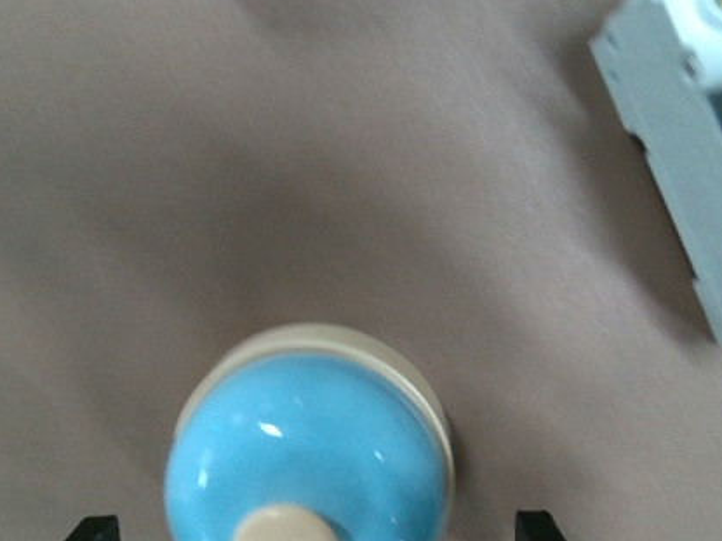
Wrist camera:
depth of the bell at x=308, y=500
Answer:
From the viewpoint of this photo, the bell at x=308, y=500 is 4.8 in away.
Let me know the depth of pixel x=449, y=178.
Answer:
From where the picture was taken, pixel x=449, y=178 is about 5.7 in away.
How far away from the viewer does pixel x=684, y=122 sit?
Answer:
Pixel x=684, y=122 lies at roughly 4.3 in from the camera.
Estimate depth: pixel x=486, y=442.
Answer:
The image puts pixel x=486, y=442 at a depth of 6.1 in.
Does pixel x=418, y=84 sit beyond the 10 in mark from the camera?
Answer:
no
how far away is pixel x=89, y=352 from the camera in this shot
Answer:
The range from the camera to pixel x=89, y=352 is 6.3 in.
